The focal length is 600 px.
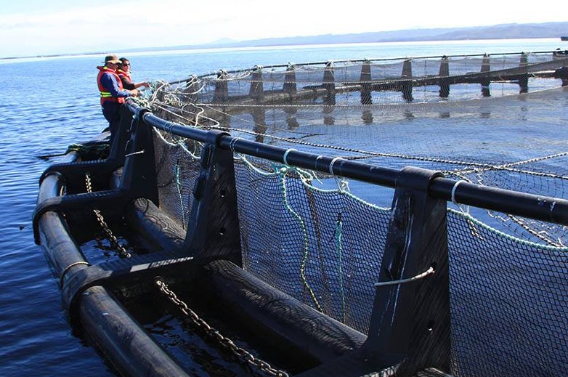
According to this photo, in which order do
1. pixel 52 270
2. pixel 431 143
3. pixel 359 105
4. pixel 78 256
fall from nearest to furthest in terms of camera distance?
pixel 78 256 < pixel 52 270 < pixel 431 143 < pixel 359 105

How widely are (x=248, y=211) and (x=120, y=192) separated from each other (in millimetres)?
2691

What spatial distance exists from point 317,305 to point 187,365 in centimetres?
108

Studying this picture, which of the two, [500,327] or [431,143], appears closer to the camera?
[500,327]

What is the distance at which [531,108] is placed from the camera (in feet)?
65.5

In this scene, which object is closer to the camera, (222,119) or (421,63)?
(222,119)

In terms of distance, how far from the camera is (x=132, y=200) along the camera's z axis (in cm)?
737

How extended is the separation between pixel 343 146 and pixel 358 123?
401 cm

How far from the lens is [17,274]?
7224 mm

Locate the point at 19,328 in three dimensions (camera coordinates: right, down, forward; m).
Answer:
(-2.53, 1.34, 5.74)

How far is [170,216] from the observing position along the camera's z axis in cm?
719

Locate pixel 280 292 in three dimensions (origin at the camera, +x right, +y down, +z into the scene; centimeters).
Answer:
(-3, 77, 442)

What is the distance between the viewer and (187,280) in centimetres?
502

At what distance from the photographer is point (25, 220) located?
10.3 meters

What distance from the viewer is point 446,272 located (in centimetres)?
322

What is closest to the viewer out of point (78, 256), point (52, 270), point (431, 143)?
point (78, 256)

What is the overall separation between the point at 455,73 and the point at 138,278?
912 inches

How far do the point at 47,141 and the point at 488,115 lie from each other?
15305 millimetres

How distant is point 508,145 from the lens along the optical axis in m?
13.8

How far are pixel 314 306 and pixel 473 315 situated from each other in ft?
4.10

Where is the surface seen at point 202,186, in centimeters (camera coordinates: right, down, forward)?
(-68, -2, 496)

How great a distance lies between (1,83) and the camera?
7773cm

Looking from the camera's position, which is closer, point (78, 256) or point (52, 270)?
point (78, 256)
